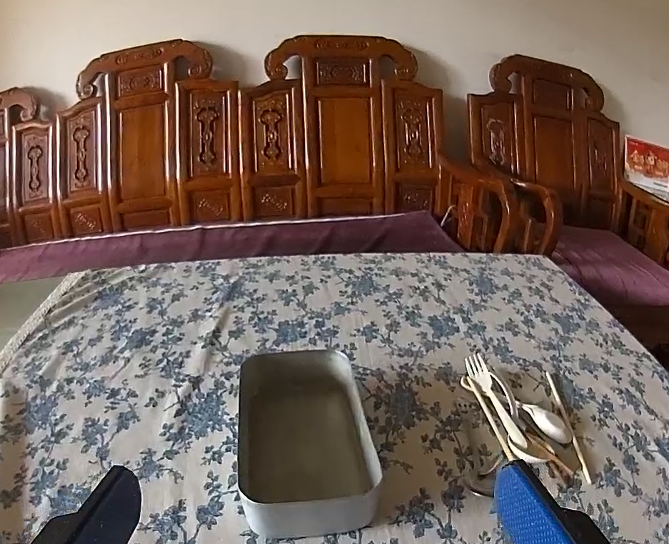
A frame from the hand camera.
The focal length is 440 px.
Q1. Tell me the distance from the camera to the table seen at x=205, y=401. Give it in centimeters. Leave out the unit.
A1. 49

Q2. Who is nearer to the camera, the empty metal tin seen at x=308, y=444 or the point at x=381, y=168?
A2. empty metal tin seen at x=308, y=444

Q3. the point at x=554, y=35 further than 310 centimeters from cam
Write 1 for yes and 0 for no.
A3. 0

